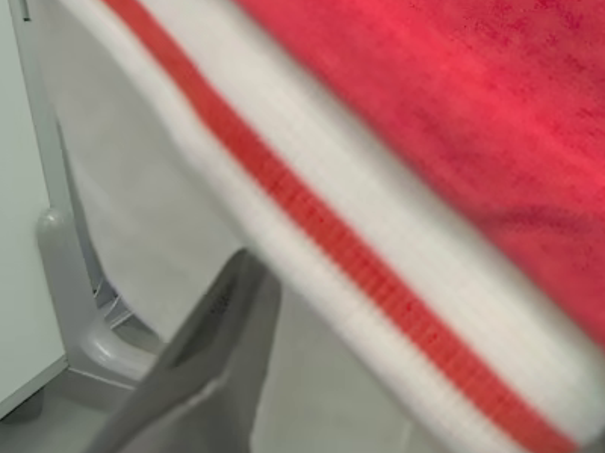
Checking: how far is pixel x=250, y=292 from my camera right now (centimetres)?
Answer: about 9.8 centimetres
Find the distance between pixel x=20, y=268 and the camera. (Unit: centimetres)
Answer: about 74.0 centimetres
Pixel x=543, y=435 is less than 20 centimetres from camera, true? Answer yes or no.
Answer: yes
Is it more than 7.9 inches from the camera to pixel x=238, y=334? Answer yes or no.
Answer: no
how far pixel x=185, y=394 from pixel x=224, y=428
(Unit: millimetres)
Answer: about 7 millimetres
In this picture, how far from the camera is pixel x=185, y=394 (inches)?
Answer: about 3.3 inches
